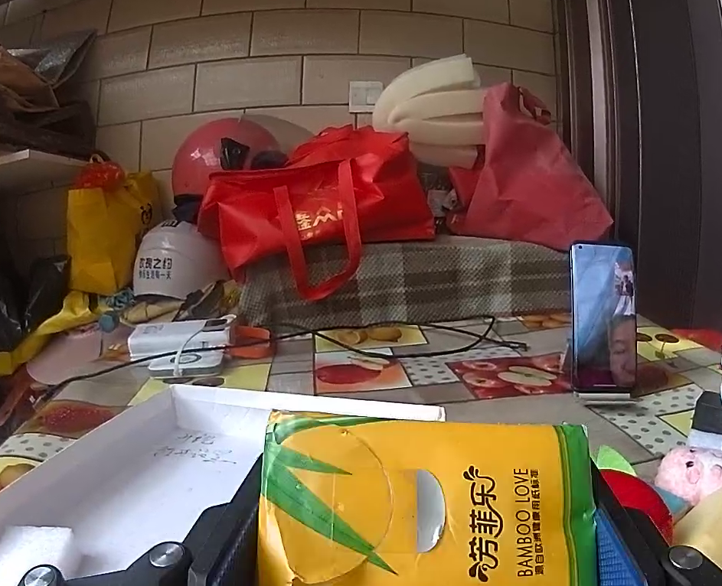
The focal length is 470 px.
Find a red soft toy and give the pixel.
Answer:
(641, 497)

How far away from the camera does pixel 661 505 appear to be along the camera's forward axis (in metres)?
0.169

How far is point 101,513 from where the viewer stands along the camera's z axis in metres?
0.260

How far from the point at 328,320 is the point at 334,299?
0.040 m

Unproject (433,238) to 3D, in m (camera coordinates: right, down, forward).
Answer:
(0.136, -0.105, 0.888)

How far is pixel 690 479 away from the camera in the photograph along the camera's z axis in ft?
0.714

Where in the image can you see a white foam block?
[14, 568]

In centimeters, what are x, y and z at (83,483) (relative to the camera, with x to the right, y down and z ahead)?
(-20.6, 12.8, 27.8)

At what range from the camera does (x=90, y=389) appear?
19.05 inches

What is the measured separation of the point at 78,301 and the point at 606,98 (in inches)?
47.06

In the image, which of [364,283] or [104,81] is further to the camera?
[104,81]

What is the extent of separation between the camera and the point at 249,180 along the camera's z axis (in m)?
0.812

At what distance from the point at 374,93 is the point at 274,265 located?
1.860 ft

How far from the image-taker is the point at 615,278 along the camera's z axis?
443 mm

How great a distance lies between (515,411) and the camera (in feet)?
1.357

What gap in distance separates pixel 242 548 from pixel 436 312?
781 millimetres

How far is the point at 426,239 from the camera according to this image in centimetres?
87.2

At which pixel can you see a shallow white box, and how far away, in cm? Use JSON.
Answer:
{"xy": [138, 459], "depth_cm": 33.5}

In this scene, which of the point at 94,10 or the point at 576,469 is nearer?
the point at 576,469

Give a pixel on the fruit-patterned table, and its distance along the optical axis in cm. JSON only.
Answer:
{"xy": [491, 377], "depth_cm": 50.7}

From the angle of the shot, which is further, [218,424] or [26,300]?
[26,300]

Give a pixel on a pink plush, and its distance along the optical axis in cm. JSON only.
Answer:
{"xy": [690, 471], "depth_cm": 22.2}
